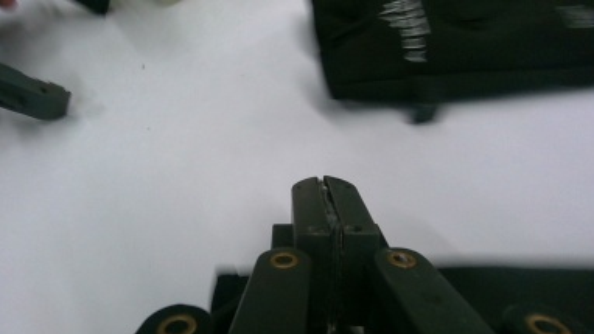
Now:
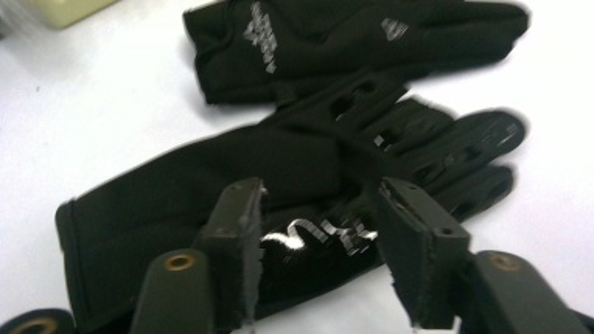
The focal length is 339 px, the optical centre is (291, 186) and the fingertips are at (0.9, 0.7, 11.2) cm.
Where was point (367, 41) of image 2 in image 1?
[544, 31]
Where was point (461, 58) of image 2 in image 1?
out of view
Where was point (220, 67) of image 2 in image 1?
[352, 55]
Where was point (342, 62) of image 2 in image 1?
[507, 58]
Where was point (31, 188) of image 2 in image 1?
[134, 176]
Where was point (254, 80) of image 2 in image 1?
[391, 72]
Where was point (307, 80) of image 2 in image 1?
[460, 76]
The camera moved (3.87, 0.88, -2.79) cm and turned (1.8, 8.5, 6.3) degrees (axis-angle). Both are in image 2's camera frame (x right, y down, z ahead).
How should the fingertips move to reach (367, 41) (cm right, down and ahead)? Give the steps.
Same point in image 1: (544, 31)
Lens distortion: small
With the camera's turn undone = (544, 31) rotated by (-1.8, -8.5, -6.3) degrees = (455, 35)
Disparity in x = 455 − 367 = 88 px
Pixels from centre = 455 − 291 = 164 px
Depth = (focal length × move right − pixels from centre × move ahead) / disparity = (339 × 3.87 − 164 × (-2.79)) / 88 = (1311.93 − (-457.56)) / 88 = 1769.49 / 88 = 20.1 cm
Right of the camera = (x − centre x) × depth / focal length = (367 − 291) × 20.1 / 339 = 4.5 cm
Down from the camera = (y − centre y) × depth / focal length = (41 − 186) × 20.1 / 339 = -8.6 cm
Offset = (right, down, depth) − fingertips = (4.5, -8.6, 20.1) − (0.9, 0.7, 11.2) = (3.6, -9.3, 8.9) cm
Between the fingers? no
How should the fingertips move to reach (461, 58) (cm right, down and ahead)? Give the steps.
Same point in image 1: out of view, so can't triangulate
Estimated depth ≈ 20.6 cm
Right of the camera = (x − centre x) × depth / focal length = (461 − 291) × 20.6 / 339 = 10.3 cm
Down from the camera = (y − centre y) × depth / focal length = (58 − 186) × 20.6 / 339 = -7.8 cm
Offset = (right, down, depth) − fingertips = (10.3, -7.8, 20.6) − (0.9, 0.7, 11.2) = (9.4, -8.5, 9.4) cm
Between the fingers? no
